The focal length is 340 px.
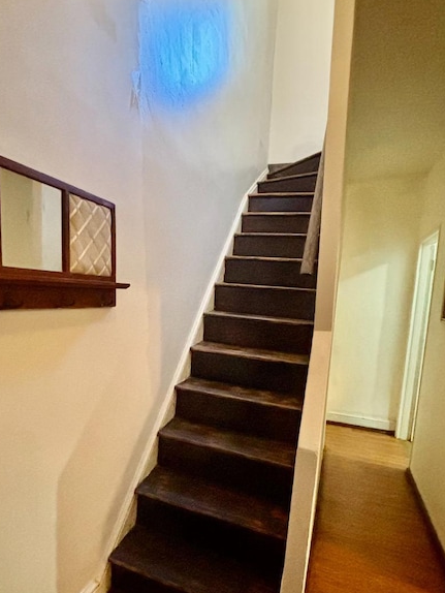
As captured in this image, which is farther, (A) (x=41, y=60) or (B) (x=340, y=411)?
(B) (x=340, y=411)

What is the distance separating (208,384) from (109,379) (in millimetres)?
758

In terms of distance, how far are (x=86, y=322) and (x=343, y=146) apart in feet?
4.23

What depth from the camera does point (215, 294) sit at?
2495 mm

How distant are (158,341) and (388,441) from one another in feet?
9.16

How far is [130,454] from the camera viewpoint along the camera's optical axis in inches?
59.3

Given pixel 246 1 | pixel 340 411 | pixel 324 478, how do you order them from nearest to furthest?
pixel 324 478, pixel 246 1, pixel 340 411

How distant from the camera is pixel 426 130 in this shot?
2.68 meters

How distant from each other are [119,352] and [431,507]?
2161mm

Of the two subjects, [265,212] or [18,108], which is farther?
[265,212]

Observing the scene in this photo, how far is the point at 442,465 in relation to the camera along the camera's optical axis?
2.06 metres

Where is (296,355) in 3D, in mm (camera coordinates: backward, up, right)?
(-2047, -369, 422)

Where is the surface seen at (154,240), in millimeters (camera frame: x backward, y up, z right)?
(-1717, 259, -347)

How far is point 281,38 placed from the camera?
4047 mm

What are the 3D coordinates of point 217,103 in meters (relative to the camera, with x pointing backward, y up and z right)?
(-2.55, 1.26, -0.06)

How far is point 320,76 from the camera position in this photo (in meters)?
4.14

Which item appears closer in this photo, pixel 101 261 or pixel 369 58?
pixel 101 261

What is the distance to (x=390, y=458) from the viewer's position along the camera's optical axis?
9.92 ft

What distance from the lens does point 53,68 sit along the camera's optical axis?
1.09 meters

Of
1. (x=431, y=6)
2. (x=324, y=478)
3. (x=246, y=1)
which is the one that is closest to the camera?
(x=431, y=6)

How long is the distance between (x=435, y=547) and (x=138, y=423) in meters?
1.83

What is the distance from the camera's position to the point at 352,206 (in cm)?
384

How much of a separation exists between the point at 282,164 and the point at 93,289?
3.29m
